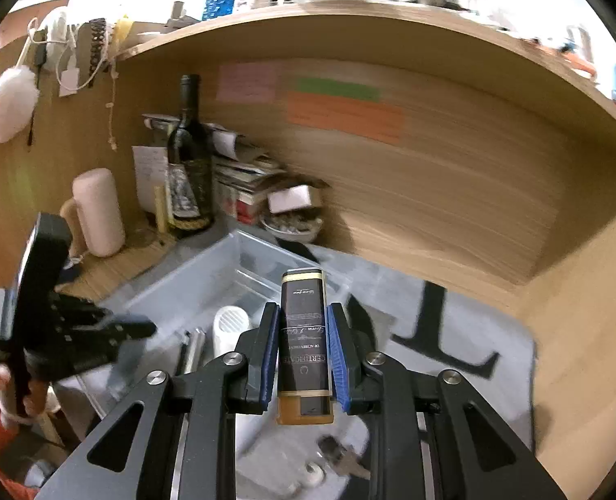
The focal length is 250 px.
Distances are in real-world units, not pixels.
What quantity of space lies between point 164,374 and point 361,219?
16.85 inches

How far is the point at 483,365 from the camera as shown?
0.851 feet

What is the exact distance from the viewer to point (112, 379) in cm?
18.4

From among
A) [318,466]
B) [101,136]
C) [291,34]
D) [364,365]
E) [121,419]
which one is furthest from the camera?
[101,136]

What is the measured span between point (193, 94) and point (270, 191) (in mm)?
214

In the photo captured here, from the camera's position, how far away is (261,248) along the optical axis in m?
0.31

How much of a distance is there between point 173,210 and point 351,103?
13.52 inches

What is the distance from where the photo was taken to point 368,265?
41.7 centimetres

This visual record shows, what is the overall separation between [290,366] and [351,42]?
1.056ft

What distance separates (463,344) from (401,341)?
0.333ft

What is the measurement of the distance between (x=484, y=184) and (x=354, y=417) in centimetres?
38.4

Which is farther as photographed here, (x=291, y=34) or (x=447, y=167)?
(x=447, y=167)

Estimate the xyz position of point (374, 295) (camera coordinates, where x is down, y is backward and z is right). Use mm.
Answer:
(67, -361, 99)

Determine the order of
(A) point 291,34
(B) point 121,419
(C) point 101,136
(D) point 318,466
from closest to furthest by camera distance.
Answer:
(B) point 121,419, (D) point 318,466, (A) point 291,34, (C) point 101,136

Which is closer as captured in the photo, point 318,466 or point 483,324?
point 318,466

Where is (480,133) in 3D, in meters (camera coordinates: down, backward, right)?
(-0.181, -0.294, 0.271)

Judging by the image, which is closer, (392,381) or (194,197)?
(392,381)

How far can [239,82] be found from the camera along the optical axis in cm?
41.9

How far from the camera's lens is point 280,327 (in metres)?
0.11

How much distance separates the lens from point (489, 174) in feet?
1.03

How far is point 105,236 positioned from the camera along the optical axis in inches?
13.36

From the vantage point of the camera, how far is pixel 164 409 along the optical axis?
0.06 meters

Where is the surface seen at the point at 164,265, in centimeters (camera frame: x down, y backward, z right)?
(2.4, -35.4, -22.7)
